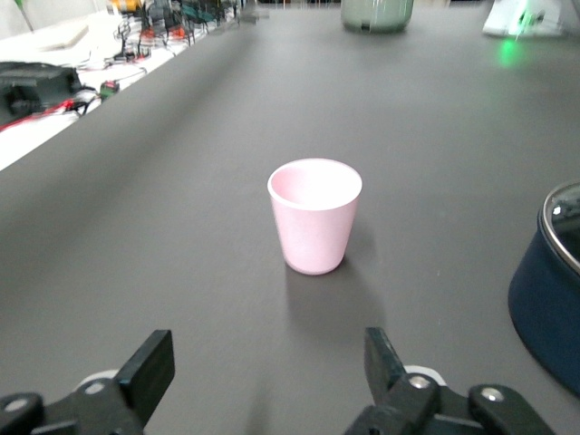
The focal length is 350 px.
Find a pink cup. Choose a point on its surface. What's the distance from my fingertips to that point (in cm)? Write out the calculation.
Where the fingertips would meet: pixel (270, 354), depth: about 16.4 cm
Pink cup: pixel (314, 192), depth: about 32.3 cm
Ahead = object depth - fingertip depth = 32.3 - 16.4 = 15.9 cm
Right of the fingertips: about 3.0 cm
Down from the fingertips: about -8.9 cm
Straight-line distance = sqrt(ahead^2 + right^2 + down^2) = sqrt(15.9^2 + 3.0^2 + (-8.9)^2) = 18.5 cm
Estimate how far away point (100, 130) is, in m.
0.590
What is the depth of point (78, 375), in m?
0.246
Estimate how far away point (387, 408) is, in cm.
9.0
